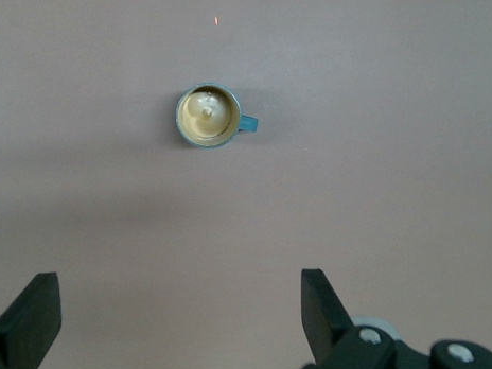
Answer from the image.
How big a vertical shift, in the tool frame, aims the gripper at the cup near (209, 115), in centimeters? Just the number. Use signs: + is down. -2.9
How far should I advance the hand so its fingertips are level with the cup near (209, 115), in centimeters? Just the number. 44.3
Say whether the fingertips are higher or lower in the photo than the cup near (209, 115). lower
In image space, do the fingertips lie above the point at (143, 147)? no
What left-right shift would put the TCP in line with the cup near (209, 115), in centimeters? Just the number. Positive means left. -1.6
